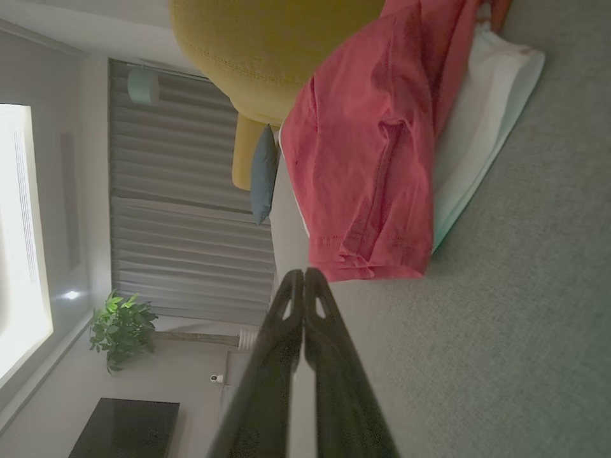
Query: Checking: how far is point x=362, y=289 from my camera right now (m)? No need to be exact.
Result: Point x=362, y=289 sits 0.28 m from the camera.
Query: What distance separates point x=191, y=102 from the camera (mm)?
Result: From the lens, point x=191, y=102 is about 3518 mm away.
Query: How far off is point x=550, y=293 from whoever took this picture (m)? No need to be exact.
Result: The camera is separated from point x=550, y=293 by 0.12 m.
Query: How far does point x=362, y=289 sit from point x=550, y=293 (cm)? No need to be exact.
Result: Between point x=550, y=293 and point x=362, y=289, the distance is 16 cm.
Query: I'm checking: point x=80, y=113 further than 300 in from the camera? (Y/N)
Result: N
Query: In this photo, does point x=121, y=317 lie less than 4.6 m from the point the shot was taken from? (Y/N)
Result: Y
